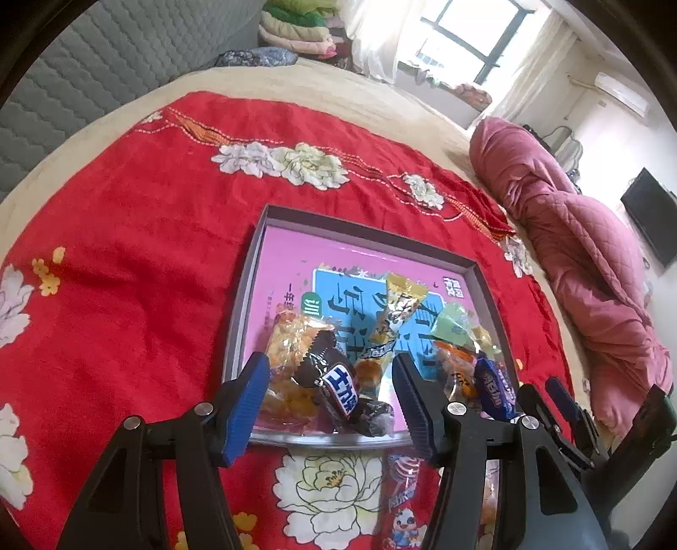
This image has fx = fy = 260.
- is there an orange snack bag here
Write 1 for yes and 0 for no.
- 1
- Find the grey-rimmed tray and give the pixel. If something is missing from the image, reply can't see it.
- (368, 230)
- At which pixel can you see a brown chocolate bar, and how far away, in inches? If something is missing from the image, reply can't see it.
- (339, 389), 5.7 in
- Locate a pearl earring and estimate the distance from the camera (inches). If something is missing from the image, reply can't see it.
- can't see it
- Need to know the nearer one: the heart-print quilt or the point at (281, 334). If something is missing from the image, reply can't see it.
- can't see it
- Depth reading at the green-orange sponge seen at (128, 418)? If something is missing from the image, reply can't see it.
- can't see it
